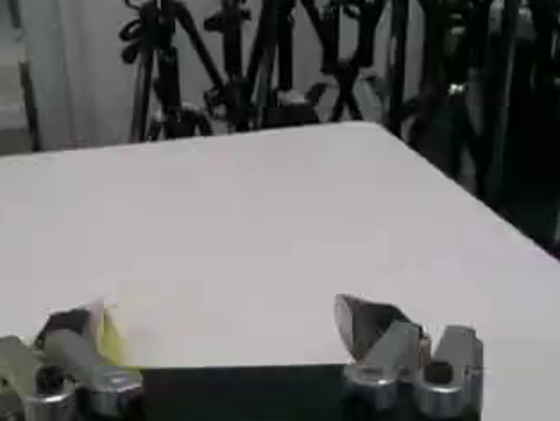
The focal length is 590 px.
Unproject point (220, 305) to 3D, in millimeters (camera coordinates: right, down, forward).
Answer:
(-39, 61, 387)

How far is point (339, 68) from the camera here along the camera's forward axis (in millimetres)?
1413

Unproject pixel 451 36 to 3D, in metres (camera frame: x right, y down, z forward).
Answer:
(0.353, -0.361, 1.267)

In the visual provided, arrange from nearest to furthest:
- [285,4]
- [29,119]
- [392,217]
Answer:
[392,217], [29,119], [285,4]

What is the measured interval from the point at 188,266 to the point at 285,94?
0.965m

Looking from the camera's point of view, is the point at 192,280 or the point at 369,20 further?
the point at 369,20

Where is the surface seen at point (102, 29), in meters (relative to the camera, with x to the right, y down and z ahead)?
(-0.479, -0.488, 1.543)

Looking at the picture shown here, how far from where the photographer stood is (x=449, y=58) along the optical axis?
4.179ft

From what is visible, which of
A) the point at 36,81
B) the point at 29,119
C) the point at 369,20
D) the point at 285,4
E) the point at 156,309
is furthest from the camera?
the point at 369,20

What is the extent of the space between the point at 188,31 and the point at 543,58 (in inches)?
29.16

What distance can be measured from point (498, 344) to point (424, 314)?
0.045m

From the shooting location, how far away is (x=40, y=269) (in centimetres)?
42.7

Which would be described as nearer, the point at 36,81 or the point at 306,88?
the point at 36,81

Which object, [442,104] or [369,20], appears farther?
[369,20]

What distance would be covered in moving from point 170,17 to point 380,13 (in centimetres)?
54.4

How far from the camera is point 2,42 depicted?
52.08 inches

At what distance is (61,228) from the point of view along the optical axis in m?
0.485

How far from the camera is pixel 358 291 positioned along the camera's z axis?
40.0cm

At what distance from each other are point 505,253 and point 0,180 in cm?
47.5

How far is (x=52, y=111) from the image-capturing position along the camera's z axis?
1.146 m

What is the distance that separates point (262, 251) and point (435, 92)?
0.959 m

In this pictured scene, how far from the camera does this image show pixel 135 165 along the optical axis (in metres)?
0.613

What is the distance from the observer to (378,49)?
60.36 inches
